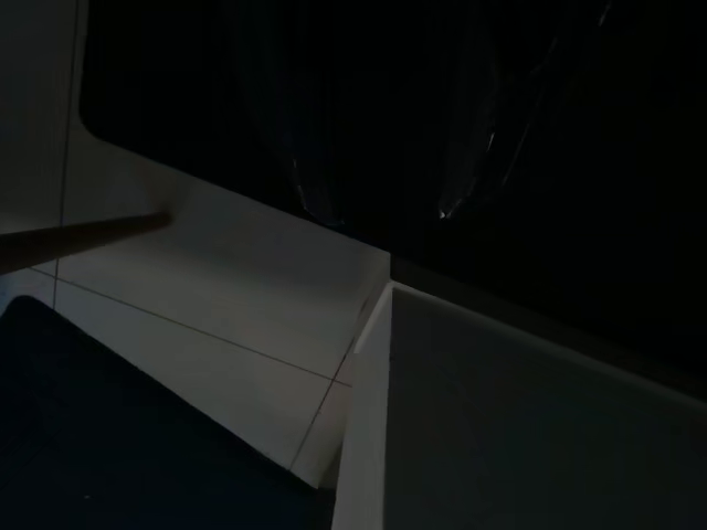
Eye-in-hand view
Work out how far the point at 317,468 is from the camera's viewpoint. 98.5 centimetres
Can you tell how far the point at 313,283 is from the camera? 81.7 centimetres
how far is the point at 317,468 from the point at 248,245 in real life 53.5 centimetres
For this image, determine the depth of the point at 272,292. 82.5 centimetres
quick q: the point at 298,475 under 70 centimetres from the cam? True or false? False
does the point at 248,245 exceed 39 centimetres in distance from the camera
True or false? True
